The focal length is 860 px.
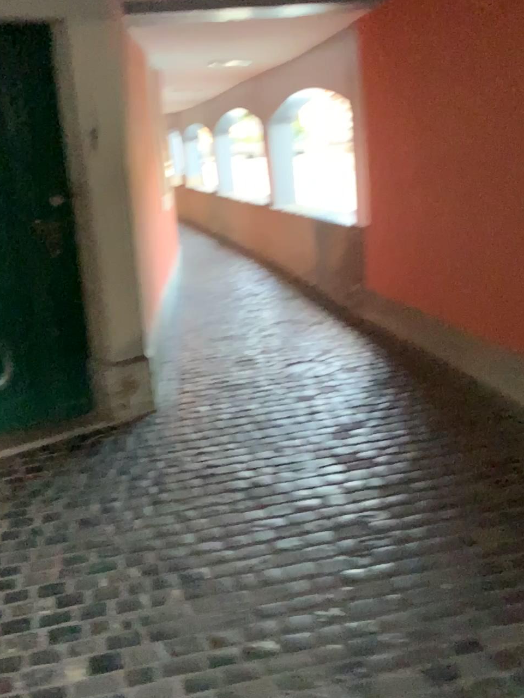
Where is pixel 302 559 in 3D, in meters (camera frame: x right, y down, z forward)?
(0.13, 0.68, 2.76)

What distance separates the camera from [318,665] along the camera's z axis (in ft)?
7.23

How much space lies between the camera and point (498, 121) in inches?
155

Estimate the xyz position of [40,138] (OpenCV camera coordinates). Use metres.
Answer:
(-1.04, -1.00, 4.12)

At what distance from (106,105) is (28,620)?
2541 millimetres

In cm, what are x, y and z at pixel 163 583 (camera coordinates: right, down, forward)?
(-31, 73, 269)

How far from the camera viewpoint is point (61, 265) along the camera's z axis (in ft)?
13.9

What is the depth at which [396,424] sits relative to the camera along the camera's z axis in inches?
153

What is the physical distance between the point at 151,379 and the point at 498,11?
8.46ft

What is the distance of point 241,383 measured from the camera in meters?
4.69

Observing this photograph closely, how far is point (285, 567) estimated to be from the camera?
2717mm

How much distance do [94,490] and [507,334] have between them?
2078 millimetres

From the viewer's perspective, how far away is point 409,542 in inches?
111

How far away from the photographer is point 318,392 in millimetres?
4444

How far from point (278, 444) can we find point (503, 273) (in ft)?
4.54

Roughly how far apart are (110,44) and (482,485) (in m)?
2.71

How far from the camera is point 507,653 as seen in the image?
7.17 feet
